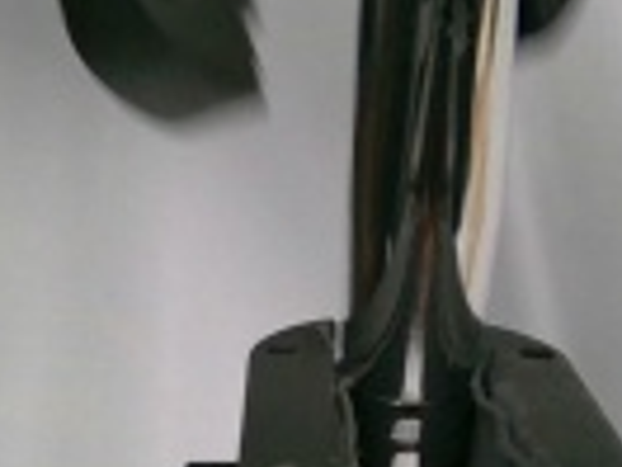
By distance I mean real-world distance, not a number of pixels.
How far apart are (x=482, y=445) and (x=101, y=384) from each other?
12.9 cm

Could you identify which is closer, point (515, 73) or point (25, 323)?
point (25, 323)

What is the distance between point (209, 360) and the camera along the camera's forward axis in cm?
20.6

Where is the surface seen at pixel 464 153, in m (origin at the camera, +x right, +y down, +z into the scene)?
(0.012, -0.006, 0.083)

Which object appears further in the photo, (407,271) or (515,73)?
(515,73)

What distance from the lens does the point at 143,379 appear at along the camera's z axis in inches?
8.02

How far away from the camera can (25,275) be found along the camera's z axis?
21.8cm

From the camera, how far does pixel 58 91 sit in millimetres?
249

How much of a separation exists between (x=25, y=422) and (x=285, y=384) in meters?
0.12

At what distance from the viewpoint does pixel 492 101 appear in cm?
8.2

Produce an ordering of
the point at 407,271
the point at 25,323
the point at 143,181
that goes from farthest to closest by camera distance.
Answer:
the point at 143,181
the point at 25,323
the point at 407,271

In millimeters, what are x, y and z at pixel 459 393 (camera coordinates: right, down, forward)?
(13, 15, 92)

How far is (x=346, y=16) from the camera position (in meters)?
0.26

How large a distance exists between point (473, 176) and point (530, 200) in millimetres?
149

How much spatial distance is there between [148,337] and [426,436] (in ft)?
0.41

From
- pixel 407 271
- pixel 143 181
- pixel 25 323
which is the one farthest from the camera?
pixel 143 181

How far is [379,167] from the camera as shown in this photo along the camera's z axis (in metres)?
0.09

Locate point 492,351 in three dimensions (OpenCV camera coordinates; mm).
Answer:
(17, 11, 98)

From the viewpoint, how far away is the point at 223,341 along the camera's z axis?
209mm

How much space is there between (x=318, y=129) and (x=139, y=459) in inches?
3.52

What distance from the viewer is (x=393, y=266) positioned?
88mm
